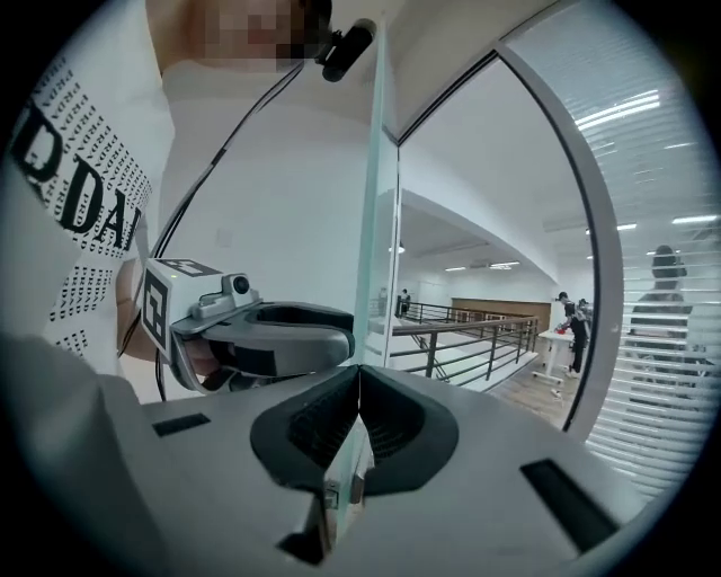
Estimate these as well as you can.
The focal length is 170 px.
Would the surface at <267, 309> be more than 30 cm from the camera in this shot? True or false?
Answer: False
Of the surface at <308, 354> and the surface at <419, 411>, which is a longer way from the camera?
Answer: The surface at <308, 354>
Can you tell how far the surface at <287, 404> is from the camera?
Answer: About 6.1 cm
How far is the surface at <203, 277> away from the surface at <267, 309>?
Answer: About 6.2 cm
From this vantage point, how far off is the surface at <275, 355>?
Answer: About 9.1 cm
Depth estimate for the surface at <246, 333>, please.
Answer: About 9.3 cm
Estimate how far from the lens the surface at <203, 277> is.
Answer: About 11.1 cm
